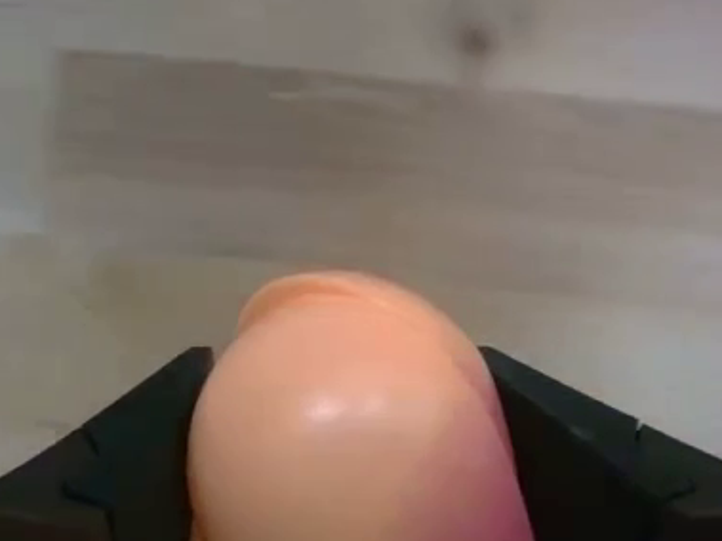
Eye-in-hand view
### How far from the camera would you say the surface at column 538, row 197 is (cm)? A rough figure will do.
Depth: 14 centimetres.

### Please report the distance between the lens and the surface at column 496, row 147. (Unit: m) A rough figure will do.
It's roughly 0.14 metres from the lens.

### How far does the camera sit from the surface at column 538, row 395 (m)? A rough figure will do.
0.09 metres or so.

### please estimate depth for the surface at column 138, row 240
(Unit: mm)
139 millimetres or so.

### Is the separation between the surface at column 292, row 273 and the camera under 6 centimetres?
no

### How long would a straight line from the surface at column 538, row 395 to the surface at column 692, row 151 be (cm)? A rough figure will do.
Roughly 8 centimetres.

